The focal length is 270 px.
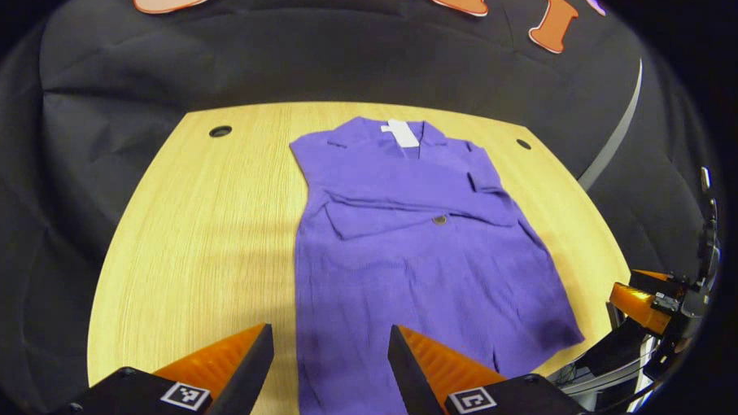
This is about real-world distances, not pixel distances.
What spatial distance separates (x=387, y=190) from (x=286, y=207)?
0.558 feet

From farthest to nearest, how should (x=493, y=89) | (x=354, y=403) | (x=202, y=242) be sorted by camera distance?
(x=493, y=89) → (x=202, y=242) → (x=354, y=403)

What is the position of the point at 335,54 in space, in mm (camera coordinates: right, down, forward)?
(-61, -421, 523)

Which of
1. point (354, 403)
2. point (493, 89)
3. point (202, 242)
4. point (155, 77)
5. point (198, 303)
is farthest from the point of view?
point (493, 89)

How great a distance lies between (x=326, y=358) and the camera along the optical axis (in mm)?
238

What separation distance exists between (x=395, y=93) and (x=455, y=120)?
204 millimetres

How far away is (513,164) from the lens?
2.021 ft

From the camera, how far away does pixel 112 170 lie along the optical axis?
19.39 inches

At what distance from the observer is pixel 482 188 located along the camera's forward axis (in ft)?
1.56

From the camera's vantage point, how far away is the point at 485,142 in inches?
26.18

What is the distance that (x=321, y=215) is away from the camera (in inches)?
15.17

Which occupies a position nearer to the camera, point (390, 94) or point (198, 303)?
point (198, 303)

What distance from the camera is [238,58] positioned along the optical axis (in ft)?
1.52

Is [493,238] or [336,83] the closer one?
[493,238]

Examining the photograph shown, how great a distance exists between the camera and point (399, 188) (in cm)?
44.4

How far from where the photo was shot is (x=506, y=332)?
0.29 metres

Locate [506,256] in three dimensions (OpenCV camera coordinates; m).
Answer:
(0.231, 0.085, 0.384)

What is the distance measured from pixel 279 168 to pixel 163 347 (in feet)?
1.27

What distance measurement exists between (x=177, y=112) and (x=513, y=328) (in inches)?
36.08

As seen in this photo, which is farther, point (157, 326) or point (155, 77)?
point (155, 77)

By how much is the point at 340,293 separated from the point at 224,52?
2.036ft

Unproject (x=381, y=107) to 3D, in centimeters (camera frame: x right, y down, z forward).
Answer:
(4.3, -32.7, 69.9)

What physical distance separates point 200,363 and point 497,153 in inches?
29.37
